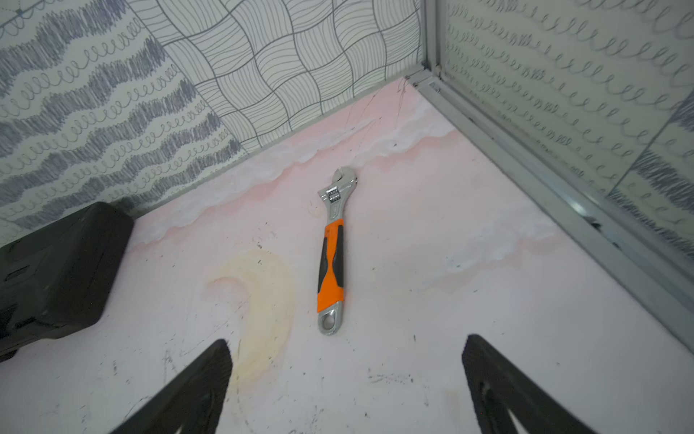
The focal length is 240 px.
Relative to the end effector, the orange-handled wrench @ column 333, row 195 falls on the left.
In the gripper's forward direction, the gap from the tips to the orange-handled wrench measures 23.7 centimetres.
